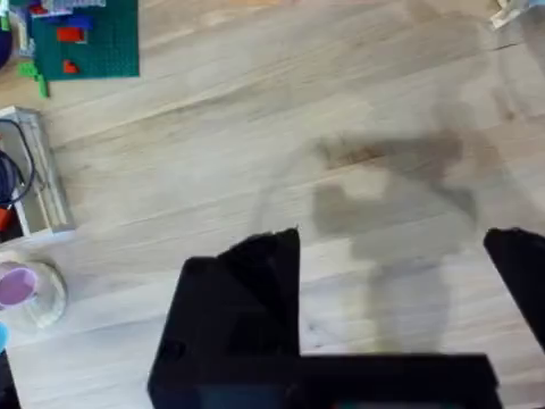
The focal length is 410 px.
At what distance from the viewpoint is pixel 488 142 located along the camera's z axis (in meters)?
0.497

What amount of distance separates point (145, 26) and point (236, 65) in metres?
0.142

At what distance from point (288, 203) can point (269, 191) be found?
31 mm

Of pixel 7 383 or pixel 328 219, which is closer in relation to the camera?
pixel 328 219

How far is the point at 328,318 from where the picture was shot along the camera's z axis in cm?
55.1

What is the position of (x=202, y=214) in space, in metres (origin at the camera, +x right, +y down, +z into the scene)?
(-0.096, 0.014, 0.583)

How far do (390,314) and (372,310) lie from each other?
0.073 feet

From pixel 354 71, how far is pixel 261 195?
20.3cm

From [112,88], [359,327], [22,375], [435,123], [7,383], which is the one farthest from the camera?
[7,383]

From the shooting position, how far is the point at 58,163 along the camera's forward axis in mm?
627

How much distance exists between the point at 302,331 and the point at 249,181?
0.217 meters

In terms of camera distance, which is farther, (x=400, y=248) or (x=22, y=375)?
(x=22, y=375)

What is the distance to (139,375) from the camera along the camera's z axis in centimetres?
61.6

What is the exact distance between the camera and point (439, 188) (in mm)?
512

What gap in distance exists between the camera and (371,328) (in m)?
0.539

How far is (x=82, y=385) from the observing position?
0.638 m

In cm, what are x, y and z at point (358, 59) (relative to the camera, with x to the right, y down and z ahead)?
(11.0, -18.6, 52.7)

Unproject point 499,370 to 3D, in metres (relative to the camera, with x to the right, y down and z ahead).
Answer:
(0.287, 0.211, 0.505)

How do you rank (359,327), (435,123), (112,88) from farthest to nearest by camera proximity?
(112,88), (359,327), (435,123)

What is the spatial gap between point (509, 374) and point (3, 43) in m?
0.819

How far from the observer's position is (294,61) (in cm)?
54.5

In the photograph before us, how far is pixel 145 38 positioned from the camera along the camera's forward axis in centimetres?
58.8

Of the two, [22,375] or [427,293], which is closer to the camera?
[427,293]
